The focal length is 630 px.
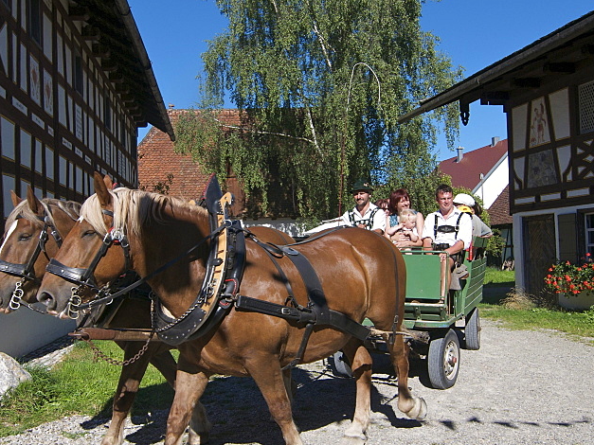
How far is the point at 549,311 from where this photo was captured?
12595mm

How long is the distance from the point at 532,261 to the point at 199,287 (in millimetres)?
11842

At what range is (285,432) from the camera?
3560 mm

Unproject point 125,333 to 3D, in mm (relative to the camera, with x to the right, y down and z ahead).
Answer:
(-990, 642, 3602)

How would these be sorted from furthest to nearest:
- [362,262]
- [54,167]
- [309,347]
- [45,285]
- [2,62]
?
[54,167], [2,62], [362,262], [309,347], [45,285]

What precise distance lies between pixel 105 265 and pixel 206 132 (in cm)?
1795

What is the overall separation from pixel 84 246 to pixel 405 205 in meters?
4.00

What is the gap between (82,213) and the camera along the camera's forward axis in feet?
9.93

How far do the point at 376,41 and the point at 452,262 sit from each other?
45.8 ft

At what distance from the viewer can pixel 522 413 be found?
5163mm

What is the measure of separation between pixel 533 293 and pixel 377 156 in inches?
284

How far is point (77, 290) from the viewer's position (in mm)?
2957

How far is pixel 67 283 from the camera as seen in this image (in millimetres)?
2950

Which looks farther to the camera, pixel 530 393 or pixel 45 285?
pixel 530 393

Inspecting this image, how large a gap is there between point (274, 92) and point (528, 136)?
24.8ft

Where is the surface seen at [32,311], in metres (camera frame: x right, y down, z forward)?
(-3.45, 1.17, 8.12)

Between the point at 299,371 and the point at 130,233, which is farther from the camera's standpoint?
the point at 299,371

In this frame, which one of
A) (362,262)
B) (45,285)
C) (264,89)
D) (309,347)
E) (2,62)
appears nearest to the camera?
(45,285)

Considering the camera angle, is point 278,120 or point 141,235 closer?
point 141,235

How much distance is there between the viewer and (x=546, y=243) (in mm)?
13298

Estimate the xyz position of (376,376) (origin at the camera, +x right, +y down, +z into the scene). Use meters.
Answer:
(0.83, 1.61, 6.62)

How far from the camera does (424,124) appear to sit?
1934 cm

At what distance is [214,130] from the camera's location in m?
20.6
